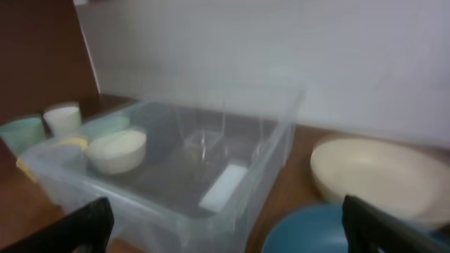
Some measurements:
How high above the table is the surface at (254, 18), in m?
0.25 m

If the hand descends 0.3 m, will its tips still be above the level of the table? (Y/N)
N

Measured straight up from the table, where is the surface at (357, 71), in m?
0.13 m

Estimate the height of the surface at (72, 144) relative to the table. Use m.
0.11 m

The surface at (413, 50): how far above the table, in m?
0.18 m

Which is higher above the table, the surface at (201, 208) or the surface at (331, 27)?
the surface at (331, 27)

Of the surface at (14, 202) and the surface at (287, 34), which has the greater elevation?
the surface at (287, 34)

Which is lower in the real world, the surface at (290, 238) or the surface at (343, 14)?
the surface at (290, 238)

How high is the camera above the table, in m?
0.26 m

